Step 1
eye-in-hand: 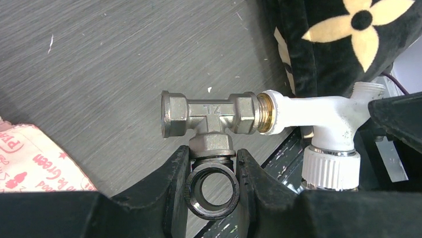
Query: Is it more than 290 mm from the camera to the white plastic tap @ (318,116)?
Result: no
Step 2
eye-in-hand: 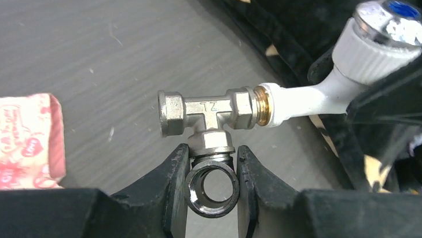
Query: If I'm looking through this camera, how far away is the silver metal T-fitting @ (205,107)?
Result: about 135 mm
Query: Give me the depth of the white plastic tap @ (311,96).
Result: about 155 mm
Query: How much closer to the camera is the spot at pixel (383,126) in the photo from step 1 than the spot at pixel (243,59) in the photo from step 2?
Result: 412 mm
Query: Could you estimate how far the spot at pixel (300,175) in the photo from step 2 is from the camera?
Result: about 476 mm
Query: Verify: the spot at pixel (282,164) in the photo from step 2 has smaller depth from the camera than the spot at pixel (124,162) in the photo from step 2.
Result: no
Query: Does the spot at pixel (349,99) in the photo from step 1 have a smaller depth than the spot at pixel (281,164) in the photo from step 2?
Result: yes
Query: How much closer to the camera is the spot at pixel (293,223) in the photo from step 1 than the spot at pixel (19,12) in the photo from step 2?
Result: 405 mm
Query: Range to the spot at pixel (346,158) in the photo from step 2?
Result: about 439 mm
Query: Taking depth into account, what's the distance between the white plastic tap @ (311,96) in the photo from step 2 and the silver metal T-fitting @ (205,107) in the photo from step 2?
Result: about 70 mm
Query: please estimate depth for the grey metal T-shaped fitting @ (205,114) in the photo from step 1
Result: about 134 mm
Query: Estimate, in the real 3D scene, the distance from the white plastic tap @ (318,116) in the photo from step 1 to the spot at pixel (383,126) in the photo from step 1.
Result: about 36 mm
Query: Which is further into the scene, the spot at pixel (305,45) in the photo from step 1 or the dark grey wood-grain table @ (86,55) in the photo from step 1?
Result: the spot at pixel (305,45) in the photo from step 1
